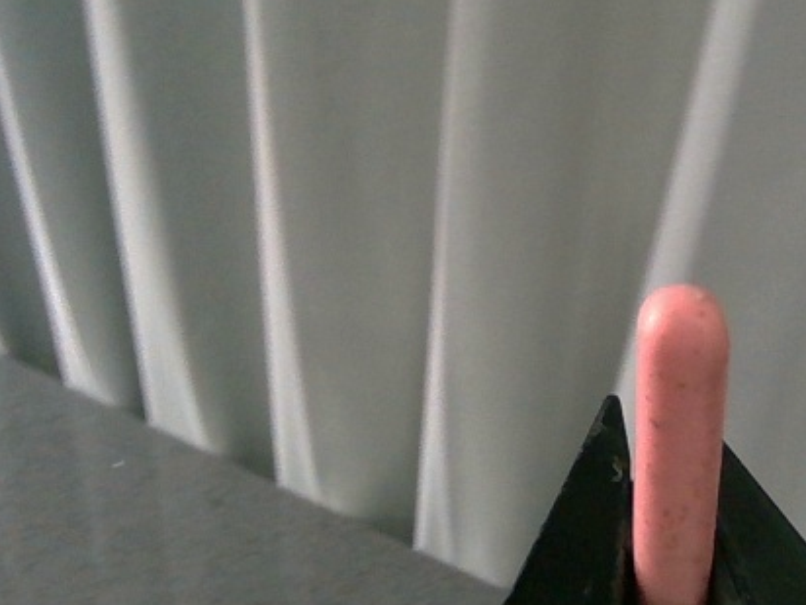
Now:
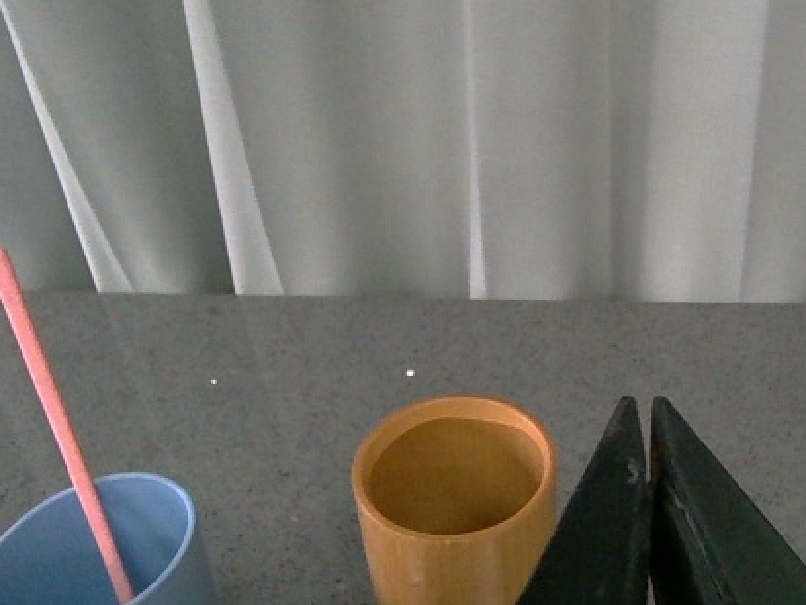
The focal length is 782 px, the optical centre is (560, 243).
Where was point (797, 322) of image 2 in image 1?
out of view
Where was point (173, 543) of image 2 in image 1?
out of view
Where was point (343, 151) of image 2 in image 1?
hidden
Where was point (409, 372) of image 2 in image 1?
out of view
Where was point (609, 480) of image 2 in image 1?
on the gripper
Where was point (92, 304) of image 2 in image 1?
[411, 572]
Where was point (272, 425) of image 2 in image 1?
out of view
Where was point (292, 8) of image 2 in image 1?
[759, 380]
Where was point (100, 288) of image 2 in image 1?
[421, 546]
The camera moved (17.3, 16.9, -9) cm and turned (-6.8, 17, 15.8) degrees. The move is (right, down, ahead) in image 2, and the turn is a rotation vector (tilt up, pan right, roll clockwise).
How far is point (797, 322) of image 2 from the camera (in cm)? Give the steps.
In image 1: out of view, so can't triangulate
Depth by eye ≈ 60.7 cm
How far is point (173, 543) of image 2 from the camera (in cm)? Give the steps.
In image 1: out of view, so can't triangulate
Depth by eye ≈ 33.6 cm
